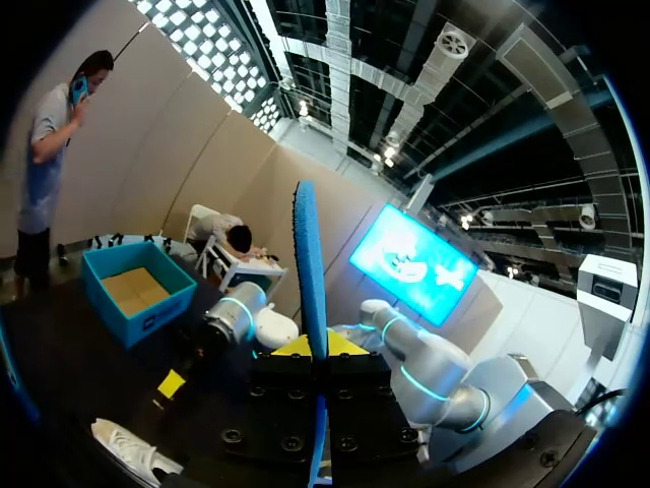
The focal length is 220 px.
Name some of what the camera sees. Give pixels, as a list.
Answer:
- insole (307,255)

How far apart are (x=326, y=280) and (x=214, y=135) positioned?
2062 millimetres

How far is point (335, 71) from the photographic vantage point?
3.642 m

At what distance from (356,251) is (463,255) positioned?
0.976m

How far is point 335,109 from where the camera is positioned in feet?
17.675

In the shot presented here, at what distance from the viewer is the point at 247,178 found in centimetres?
254.2

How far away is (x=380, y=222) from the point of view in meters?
1.865

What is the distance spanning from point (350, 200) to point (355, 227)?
0.297 m

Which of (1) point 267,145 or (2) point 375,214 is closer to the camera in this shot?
(2) point 375,214

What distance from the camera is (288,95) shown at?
6472mm

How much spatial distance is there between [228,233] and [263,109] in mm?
7112

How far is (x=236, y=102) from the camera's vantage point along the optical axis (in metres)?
5.324

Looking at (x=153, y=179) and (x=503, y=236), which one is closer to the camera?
(x=153, y=179)

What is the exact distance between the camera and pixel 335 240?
230.9 cm

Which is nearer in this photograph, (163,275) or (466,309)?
(163,275)

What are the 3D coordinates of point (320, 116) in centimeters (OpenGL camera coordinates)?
(-11.3, 495.7, -694.4)

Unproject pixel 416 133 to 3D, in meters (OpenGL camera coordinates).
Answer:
(2.679, 3.308, -5.104)

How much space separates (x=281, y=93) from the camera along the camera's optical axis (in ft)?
21.462
